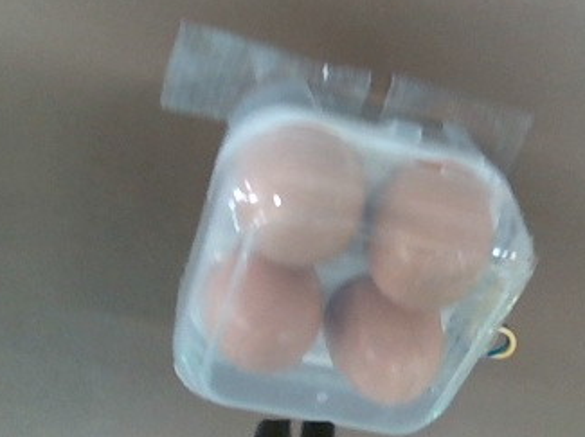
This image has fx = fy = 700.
What width must the gripper clear to close on the egg @ [387, 346]? Measure in millimeters. Answer in a sentence.
Answer: My estimate is 44 mm.
Tell me the distance from the viewpoint to the egg @ [387, 346]. Measure in millimeters. Tell me briefly.
Answer: 242 mm from the camera.
